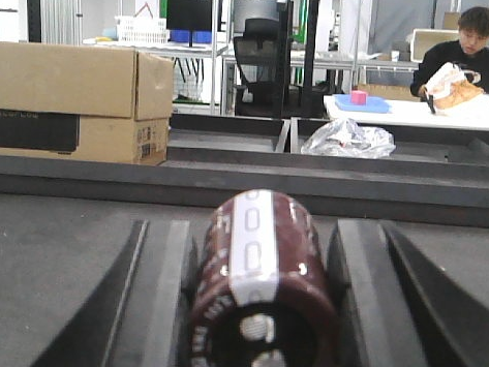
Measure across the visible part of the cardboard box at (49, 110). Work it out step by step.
Physical size: about 21.3 cm
Endpoints: (47, 157), (53, 44)
Size in the image = sqrt((53 - 47)^2 + (157 - 44)^2) = 113 px
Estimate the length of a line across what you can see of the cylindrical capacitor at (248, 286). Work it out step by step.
Physical size: about 2.3 cm
Endpoints: (199, 286), (327, 286)
Size in the image = 327 - 199 = 128 px
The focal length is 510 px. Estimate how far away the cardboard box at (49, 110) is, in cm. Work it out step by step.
Distance from the camera = focal length * physical size / size in the image = 510 * 21.3 / 113 = 96.1 cm
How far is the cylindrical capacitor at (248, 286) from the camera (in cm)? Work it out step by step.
Distance from the camera = focal length * physical size / size in the image = 510 * 2.3 / 128 = 9.2 cm
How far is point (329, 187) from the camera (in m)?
0.92
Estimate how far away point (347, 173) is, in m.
1.12
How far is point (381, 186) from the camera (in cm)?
90.9
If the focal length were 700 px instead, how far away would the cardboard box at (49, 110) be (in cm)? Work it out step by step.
Distance from the camera = focal length * physical size / size in the image = 700 * 21.3 / 113 = 131.9 cm
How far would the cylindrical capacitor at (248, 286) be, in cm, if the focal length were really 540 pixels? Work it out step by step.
Distance from the camera = focal length * physical size / size in the image = 540 * 2.3 / 128 = 9.7 cm
